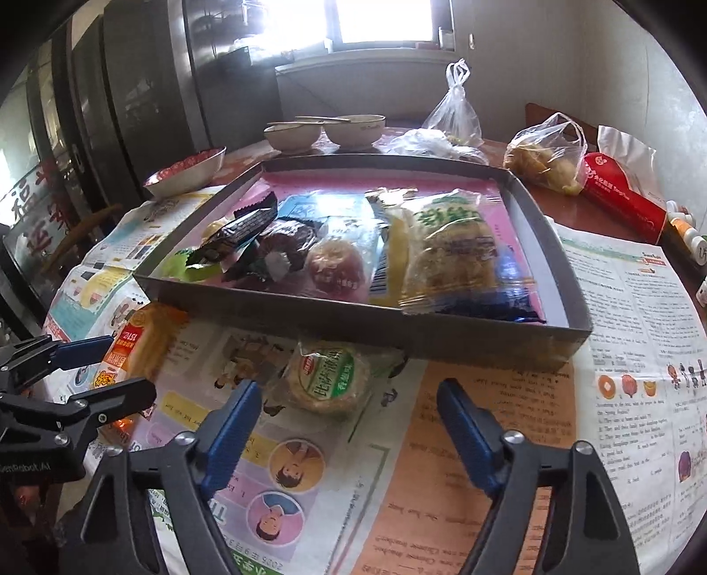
From the camera, how far is the orange packet seen at [141, 349]? Reply in plain English.
=> Somewhere near 14 cm.
Estimate the camera's range to the biscuit pack seen at [327, 380]. Reply in plain English.
=> About 11 cm.
Compute the depth of pixel [473, 97] in camera coordinates. Reply in plain English.
=> That's 84 cm.
Is it the case that pixel [428, 490] lies farther from the camera than pixel [490, 345]? Answer yes or no.
=> No.
Straight-line distance, the biscuit pack seen at [327, 380] to the orange packet seen at [141, 349]? Reply in plain English.
=> roughly 13 cm
Pixel [161, 363] — depth? Reply in plain English.
=> Looks like 15 cm.
Need depth of pixel [432, 212] from the camera. Reply in plain English.
=> It's roughly 12 cm from the lens.
